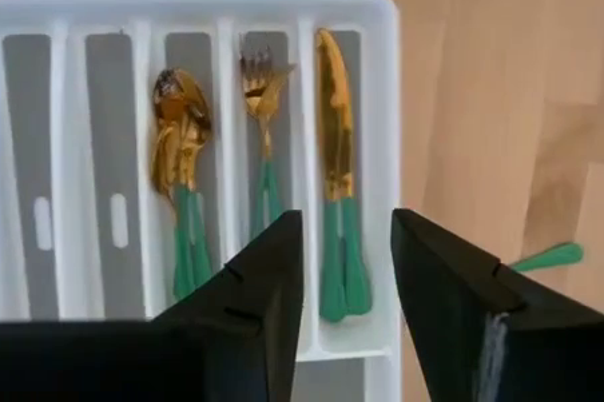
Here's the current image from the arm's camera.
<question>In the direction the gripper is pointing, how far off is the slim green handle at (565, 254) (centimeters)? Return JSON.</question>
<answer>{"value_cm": 23.1}</answer>
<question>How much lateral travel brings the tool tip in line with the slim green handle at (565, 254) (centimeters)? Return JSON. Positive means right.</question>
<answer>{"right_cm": 21.5}</answer>
